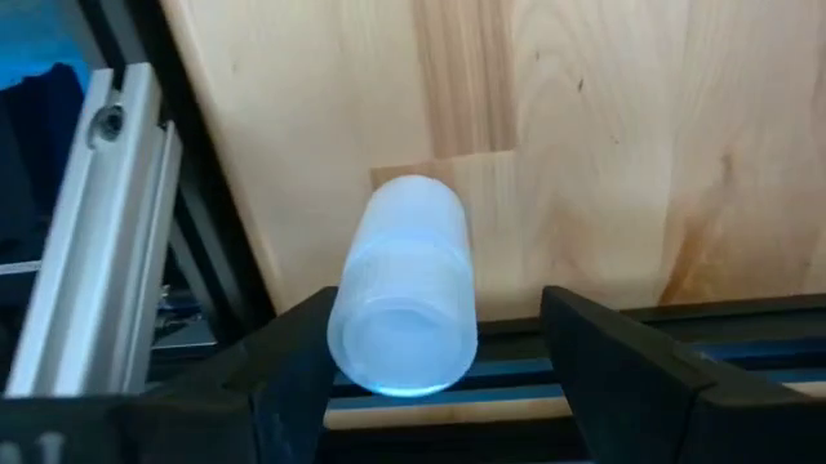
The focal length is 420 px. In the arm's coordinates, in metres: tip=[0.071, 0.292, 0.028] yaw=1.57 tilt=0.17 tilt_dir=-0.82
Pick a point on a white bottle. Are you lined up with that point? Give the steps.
White bottle: pixel (403, 290)
Going straight down, the gripper lands at: (455, 301)
Offset right in the image ≈ -0.011 m
Offset up in the image ≈ 0.017 m
Image right, in the arm's axes = (cos(yaw), sin(yaw)) = (cos(1.57), sin(1.57)) = (0.001, 1.000)
Image up, in the arm's axes = (-sin(yaw), cos(yaw)) = (-1.000, 0.001)
Move = offset right × image right + offset up × image up = -0.011 × (0.001, 1.000) + 0.017 × (-1.000, 0.001) = (-0.017, -0.011) m
New position = tip + move = (0.071, 0.292) + (-0.017, -0.011) = (0.054, 0.281) m
Distance to move = √((-0.017)² + (-0.011)²) = 0.02025 m
Lined up (within 0.02 m)? 0.02025 ≥ 0.02, so no
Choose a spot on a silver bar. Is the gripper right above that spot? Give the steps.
Silver bar: pixel (90, 219)
Going straight down, the gripper lands at: (455, 301)
Offset right in the image ≈ -0.093 m
Offset up in the image ≈ 0.020 m
Image right, in the arm's axes = (cos(yaw), sin(yaw)) = (cos(1.57), sin(1.57)) = (0.001, 1.000)
Image up, in the arm's axes = (-sin(yaw), cos(yaw)) = (-1.000, 0.001)
Move = offset right × image right + offset up × image up = -0.093 × (0.001, 1.000) + 0.020 × (-1.000, 0.001) = (-0.020, -0.093) m
New position = tip + move = (0.071, 0.292) + (-0.020, -0.093) = (0.051, 0.199) m
Distance to move = √((-0.020)² + (-0.093)²) = 0.095 m
Lined up (within 0.02 m)? 0.095 ≥ 0.02, so no
